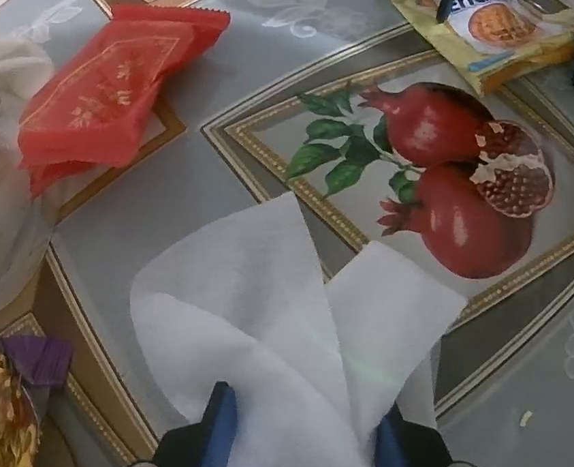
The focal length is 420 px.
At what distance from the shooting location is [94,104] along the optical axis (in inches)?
5.53

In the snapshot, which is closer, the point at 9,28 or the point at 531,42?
the point at 531,42

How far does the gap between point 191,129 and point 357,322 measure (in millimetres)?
99

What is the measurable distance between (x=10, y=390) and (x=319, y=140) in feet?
0.467

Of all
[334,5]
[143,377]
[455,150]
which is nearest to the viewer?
[143,377]

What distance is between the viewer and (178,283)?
0.432ft

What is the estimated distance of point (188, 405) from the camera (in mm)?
118

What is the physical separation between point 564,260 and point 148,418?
16.0cm

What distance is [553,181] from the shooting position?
14.7 centimetres

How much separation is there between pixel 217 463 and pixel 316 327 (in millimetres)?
46

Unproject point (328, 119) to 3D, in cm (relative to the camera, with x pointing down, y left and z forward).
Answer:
(-4.5, -1.6, 16.0)

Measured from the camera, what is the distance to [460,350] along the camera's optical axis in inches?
4.91

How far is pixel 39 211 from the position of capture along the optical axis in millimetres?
150

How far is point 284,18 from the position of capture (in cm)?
18.2

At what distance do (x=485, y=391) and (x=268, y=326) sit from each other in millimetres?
74

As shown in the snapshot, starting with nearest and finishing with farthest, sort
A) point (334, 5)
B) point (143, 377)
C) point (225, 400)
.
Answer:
point (225, 400) < point (143, 377) < point (334, 5)

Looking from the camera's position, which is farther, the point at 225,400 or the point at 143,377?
the point at 143,377

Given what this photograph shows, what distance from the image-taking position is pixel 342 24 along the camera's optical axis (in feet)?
0.590

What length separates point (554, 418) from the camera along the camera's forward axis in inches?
4.47

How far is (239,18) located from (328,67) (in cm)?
5.4

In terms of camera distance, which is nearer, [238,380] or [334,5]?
[238,380]

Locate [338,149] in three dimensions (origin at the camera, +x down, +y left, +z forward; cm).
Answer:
(-3.1, -1.9, 15.5)

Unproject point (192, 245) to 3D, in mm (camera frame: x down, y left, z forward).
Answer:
(3, 31, 138)
